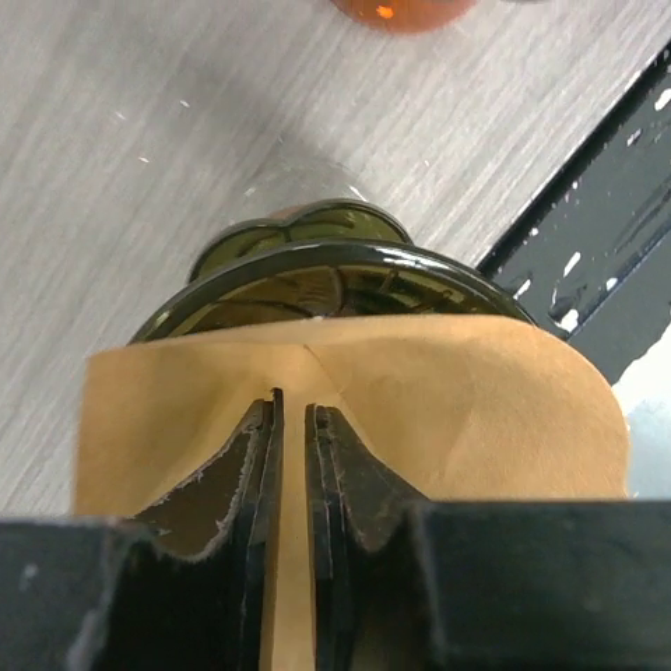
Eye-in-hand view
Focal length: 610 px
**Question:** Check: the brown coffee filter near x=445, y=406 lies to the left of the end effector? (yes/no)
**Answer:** no

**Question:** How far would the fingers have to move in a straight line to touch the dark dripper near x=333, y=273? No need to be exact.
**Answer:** It measures 4 centimeters.

